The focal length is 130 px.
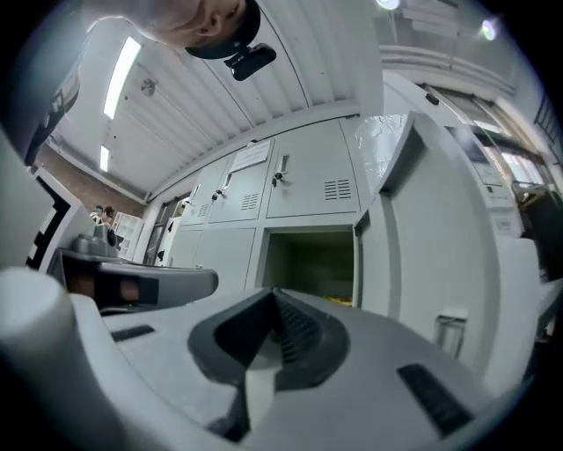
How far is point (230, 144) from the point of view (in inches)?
61.62

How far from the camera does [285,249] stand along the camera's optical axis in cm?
52.2

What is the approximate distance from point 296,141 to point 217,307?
57.2 cm

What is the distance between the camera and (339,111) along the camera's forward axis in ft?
3.28

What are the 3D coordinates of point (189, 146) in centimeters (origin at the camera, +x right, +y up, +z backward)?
(-137.2, 125.7, -171.7)

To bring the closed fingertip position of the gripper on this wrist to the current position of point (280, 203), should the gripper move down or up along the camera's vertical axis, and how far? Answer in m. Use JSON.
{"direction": "up", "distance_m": 0.121}

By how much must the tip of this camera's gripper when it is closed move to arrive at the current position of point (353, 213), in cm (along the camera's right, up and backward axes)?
(18.8, 8.1, -17.9)

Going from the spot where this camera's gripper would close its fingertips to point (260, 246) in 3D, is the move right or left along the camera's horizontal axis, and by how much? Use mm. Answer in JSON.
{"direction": "left", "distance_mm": 35}

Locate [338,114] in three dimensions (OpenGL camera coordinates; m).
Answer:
(0.623, 1.114, -1.027)

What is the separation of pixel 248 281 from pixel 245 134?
69.57 inches

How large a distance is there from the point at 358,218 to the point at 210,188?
66.4 cm

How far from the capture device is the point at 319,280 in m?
0.55

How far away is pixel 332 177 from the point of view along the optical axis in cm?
34.5

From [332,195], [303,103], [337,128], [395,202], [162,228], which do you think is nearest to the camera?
[395,202]

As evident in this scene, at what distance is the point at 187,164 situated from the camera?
208.7 cm

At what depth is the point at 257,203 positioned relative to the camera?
1.434ft

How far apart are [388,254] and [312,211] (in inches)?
8.07

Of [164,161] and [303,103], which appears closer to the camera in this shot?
[303,103]

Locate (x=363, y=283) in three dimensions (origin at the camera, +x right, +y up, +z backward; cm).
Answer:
(17.5, -11.5, -22.5)

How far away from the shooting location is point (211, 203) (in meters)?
0.58

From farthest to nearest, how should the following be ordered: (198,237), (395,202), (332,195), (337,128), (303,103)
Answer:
(303,103), (198,237), (337,128), (332,195), (395,202)

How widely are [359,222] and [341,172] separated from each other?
161mm

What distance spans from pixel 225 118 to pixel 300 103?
3.003 ft

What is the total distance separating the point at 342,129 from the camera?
0.40m

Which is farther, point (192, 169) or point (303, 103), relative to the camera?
point (192, 169)

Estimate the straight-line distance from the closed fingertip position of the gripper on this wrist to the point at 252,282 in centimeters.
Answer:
25.4
